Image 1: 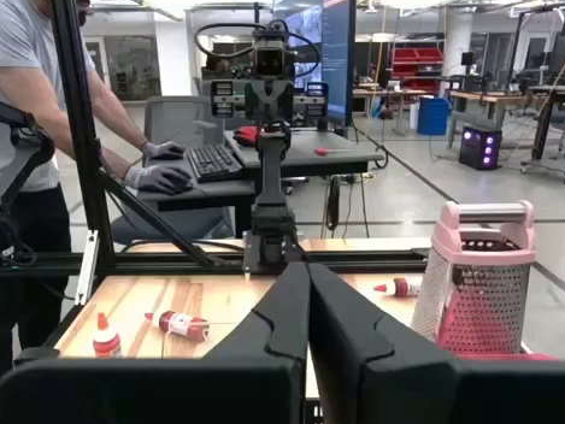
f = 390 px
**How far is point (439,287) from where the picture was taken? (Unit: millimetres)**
532 millimeters

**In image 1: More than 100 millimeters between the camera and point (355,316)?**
no

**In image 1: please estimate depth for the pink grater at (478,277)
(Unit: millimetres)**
506 millimeters

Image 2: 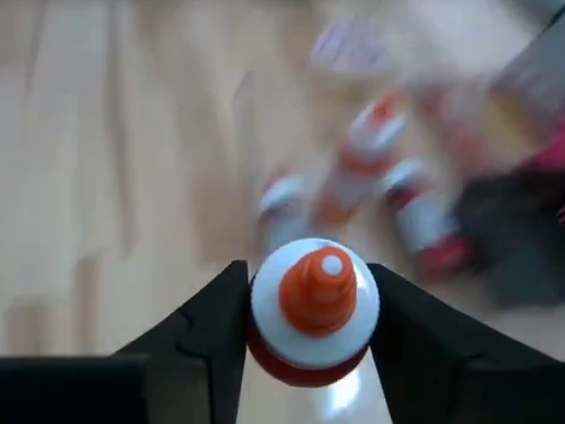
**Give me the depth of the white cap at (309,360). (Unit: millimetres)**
79 millimeters

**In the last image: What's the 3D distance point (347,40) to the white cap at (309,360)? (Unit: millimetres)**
483 millimeters

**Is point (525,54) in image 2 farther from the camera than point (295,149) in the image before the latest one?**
no

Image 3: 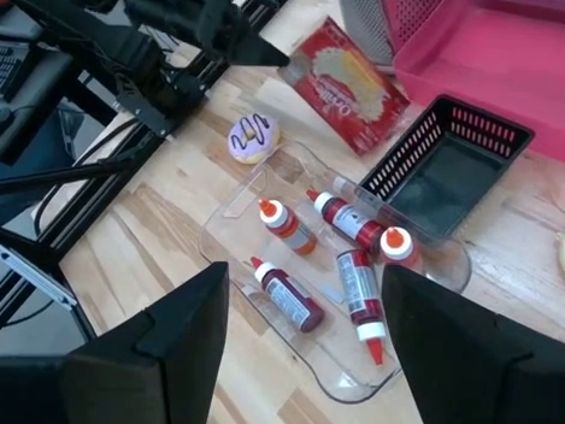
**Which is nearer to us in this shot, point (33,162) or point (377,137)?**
point (377,137)

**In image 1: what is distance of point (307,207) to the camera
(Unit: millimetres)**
3504 millimeters

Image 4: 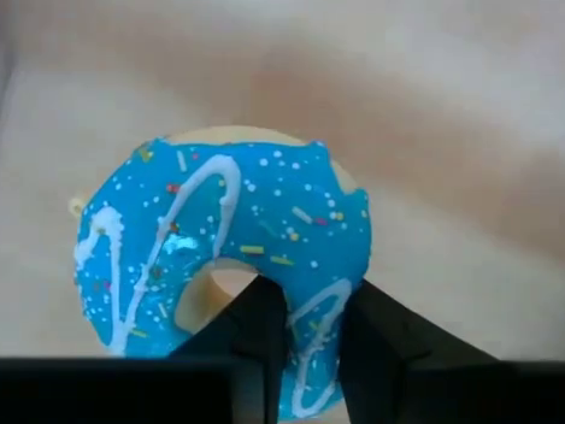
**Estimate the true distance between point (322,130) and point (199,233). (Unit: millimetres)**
79 millimeters

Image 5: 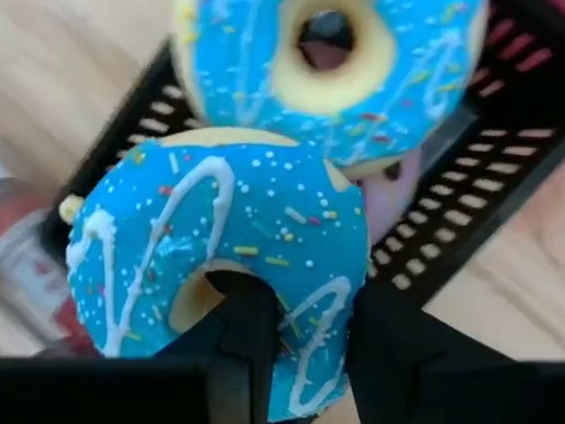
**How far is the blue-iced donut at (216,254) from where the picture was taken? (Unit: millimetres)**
83 millimeters

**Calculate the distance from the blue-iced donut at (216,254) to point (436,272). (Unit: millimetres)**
66 millimeters

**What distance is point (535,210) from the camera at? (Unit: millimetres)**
159 millimeters

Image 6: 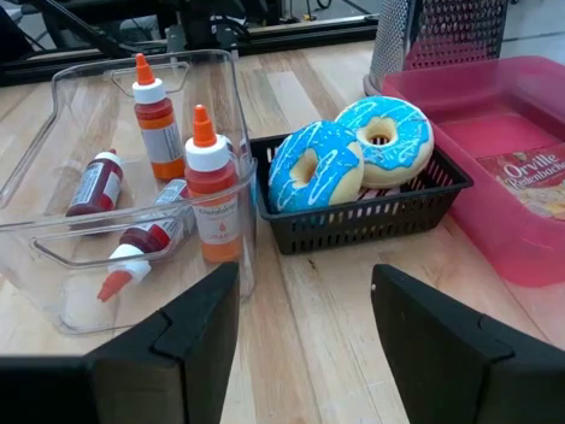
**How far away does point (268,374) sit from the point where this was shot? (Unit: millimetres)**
234 millimeters

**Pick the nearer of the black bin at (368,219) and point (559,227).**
point (559,227)

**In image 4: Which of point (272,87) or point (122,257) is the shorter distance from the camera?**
point (122,257)

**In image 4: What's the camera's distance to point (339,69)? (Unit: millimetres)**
137 millimeters

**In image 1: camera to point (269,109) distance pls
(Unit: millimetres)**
576 millimeters

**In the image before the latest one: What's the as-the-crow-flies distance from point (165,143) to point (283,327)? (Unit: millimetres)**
48 millimeters

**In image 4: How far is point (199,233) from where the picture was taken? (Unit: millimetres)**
79 millimeters

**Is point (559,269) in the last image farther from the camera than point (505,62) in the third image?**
no

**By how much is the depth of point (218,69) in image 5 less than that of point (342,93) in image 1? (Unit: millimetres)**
947 millimeters

